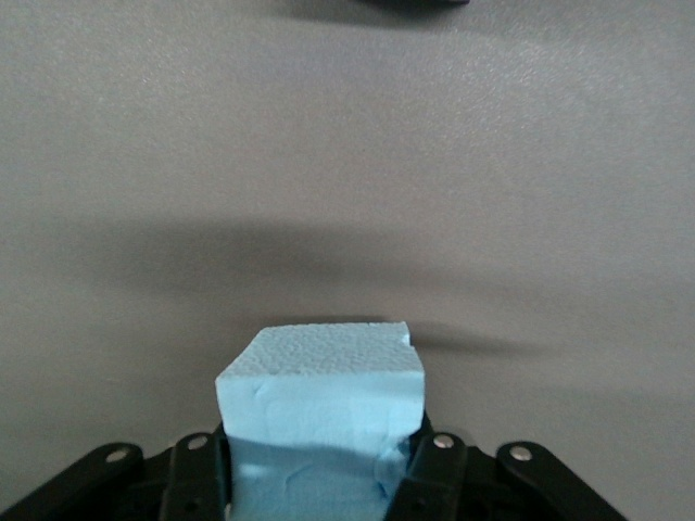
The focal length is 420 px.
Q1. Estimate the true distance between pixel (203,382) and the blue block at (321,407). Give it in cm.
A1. 9.8 cm

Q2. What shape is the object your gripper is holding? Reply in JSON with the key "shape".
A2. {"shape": "block"}

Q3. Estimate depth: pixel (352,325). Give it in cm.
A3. 18.8 cm

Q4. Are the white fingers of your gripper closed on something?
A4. Yes, but the fingers are black.

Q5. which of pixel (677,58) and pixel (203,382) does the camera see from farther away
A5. Pixel (203,382)

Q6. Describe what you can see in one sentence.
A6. A pale blue, foam-like block is held between black gripper fingers in front of a plain grey surface, with a bit of something dark at the top edge.

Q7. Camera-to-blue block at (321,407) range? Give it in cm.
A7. 13.1 cm

